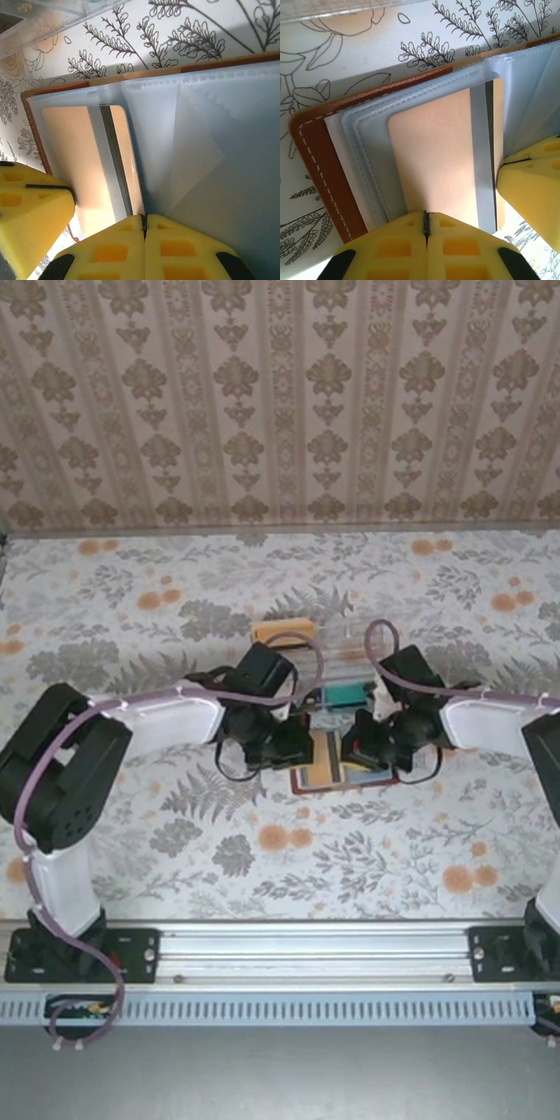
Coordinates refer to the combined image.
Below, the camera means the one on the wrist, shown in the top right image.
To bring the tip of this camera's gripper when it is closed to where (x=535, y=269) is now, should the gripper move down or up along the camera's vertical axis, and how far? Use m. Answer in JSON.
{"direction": "down", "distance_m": 0.087}

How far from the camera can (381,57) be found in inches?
2.94

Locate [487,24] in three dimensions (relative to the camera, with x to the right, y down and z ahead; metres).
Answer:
(0.028, -0.048, 0.093)

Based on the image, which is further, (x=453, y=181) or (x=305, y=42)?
(x=453, y=181)

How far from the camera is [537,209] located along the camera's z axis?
0.310 feet

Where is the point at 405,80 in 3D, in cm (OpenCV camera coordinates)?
(-0.5, -2.1, 7.9)

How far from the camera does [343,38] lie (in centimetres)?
6.7

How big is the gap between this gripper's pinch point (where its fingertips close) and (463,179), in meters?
0.025

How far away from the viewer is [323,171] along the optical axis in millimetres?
72

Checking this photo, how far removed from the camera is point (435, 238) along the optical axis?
69 millimetres

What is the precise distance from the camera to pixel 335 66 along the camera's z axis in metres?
0.068

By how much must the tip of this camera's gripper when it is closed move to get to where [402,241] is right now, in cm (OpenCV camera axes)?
(-0.8, -0.3, -2.3)

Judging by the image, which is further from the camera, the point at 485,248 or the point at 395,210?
the point at 395,210

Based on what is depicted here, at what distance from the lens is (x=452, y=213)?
0.105m

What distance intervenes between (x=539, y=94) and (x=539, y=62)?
0.017m

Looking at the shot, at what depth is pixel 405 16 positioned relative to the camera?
0.245ft

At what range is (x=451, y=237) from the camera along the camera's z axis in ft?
0.230

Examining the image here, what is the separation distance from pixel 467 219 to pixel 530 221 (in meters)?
0.028

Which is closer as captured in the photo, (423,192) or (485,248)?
(485,248)

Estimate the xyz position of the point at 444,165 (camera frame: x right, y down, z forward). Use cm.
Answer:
(1.0, 1.1, 9.4)

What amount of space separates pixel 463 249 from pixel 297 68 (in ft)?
0.240

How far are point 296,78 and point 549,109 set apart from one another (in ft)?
0.403

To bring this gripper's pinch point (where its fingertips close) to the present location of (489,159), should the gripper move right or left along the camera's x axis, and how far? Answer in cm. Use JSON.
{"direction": "right", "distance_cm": 3.0}

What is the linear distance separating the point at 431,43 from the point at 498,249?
7.1 centimetres
